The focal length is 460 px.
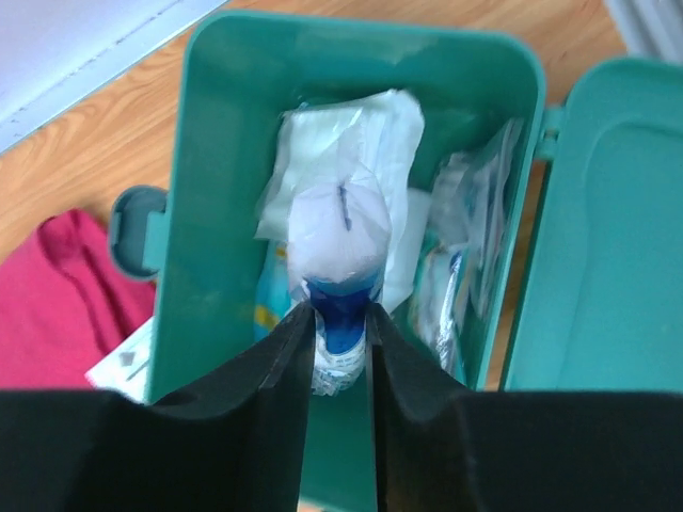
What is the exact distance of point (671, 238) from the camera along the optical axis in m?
0.202

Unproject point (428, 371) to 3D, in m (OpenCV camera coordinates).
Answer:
(0.017, 0.023, 0.090)

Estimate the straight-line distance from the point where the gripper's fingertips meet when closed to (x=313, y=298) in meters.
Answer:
0.011

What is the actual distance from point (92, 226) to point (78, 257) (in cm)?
2.6

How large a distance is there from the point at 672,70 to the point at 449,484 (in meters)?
0.200

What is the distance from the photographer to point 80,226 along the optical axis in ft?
1.180

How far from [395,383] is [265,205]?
0.218 m

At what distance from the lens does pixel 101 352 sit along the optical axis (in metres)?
0.353

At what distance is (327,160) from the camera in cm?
26.7

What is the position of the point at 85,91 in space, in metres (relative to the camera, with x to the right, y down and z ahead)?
(-0.204, -0.132, 0.371)

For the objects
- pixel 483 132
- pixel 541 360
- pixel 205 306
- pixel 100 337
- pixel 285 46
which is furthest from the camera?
pixel 100 337

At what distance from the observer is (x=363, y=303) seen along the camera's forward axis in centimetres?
14.6

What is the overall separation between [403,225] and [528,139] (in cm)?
9.5

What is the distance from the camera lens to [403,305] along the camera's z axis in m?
0.298

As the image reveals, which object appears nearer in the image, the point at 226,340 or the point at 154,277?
the point at 154,277

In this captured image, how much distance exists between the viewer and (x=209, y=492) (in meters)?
0.058

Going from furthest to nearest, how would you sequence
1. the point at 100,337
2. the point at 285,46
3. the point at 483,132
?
the point at 100,337
the point at 483,132
the point at 285,46

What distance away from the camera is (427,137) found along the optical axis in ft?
0.982

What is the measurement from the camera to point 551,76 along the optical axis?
286mm

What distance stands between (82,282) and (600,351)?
0.351 m

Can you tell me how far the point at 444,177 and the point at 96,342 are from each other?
0.284 metres

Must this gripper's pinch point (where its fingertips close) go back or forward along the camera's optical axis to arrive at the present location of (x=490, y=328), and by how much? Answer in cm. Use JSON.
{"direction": "forward", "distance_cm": 3.7}

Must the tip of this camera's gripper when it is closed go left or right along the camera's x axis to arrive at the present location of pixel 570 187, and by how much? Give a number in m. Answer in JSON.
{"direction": "right", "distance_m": 0.098}

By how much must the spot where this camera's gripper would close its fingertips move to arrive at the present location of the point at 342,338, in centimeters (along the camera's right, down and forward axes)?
(0.1, 0.9, 0.5)

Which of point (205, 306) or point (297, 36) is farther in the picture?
point (205, 306)

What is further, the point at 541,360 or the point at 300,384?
the point at 541,360

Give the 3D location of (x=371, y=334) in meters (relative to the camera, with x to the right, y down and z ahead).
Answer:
(0.008, 0.020, 0.117)
